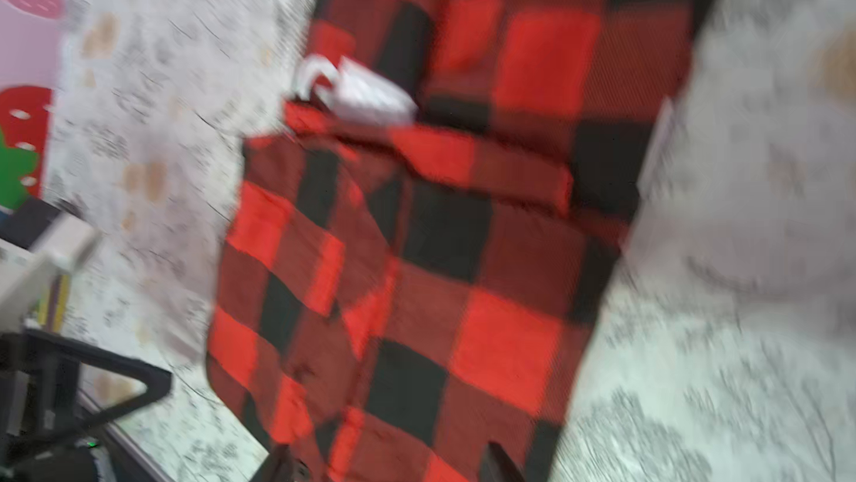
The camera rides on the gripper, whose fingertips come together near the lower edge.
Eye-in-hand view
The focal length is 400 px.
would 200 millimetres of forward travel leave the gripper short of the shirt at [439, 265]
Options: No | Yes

No

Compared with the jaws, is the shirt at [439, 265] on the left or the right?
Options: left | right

right

